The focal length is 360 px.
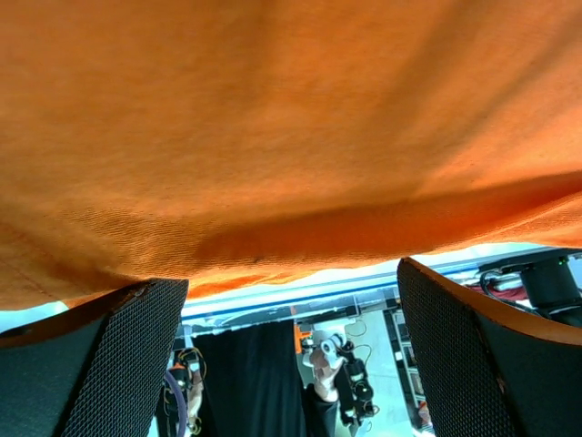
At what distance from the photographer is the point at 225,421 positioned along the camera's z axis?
997mm

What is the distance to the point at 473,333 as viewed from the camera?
0.085 meters

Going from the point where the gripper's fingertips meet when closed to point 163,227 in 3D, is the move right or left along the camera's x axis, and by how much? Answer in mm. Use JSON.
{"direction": "left", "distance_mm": 32}

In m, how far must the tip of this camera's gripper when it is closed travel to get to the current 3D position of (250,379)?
0.994

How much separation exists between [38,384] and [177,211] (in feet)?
0.146

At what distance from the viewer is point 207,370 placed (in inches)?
40.78

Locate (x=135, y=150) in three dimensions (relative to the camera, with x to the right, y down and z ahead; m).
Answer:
(-0.031, -0.014, 0.068)

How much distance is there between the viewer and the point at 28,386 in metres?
0.061

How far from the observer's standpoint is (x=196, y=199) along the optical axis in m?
0.088

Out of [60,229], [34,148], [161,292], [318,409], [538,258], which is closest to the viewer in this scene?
[34,148]

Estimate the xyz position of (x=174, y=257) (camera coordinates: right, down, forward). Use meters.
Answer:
(-0.035, 0.010, 0.103)

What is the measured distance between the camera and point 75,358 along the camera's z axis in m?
0.073

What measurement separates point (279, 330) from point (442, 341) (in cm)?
108.1

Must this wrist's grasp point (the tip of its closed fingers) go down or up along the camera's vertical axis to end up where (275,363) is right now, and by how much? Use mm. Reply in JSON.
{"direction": "down", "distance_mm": 414}

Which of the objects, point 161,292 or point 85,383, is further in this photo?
point 161,292

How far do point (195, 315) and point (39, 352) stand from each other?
31.0 centimetres

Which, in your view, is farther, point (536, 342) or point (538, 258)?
point (538, 258)

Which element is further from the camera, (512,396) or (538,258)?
(538,258)

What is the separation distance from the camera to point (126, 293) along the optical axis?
103 millimetres

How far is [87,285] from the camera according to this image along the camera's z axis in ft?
0.330

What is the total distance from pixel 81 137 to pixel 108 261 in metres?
0.044

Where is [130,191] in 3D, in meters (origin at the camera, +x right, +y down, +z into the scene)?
(-0.036, -0.007, 0.078)

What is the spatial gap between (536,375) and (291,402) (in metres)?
1.115

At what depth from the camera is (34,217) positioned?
0.075 m

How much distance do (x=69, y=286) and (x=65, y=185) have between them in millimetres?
41

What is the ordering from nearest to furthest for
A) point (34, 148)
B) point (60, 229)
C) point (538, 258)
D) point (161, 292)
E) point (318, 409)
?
point (34, 148)
point (60, 229)
point (161, 292)
point (538, 258)
point (318, 409)

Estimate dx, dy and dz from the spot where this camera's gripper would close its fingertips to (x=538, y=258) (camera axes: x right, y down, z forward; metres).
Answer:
(0.340, 0.033, 0.337)
